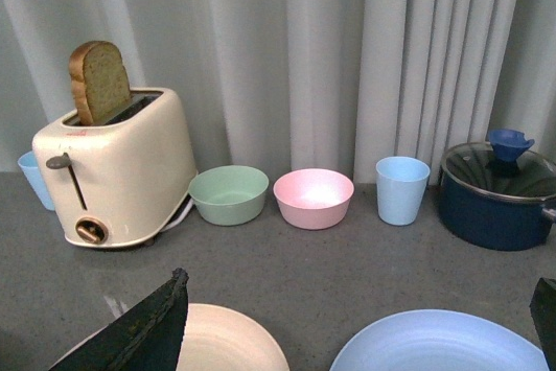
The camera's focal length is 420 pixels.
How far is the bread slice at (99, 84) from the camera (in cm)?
50.1
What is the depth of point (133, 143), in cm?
49.9
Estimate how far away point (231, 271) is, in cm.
52.0
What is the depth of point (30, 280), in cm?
50.5
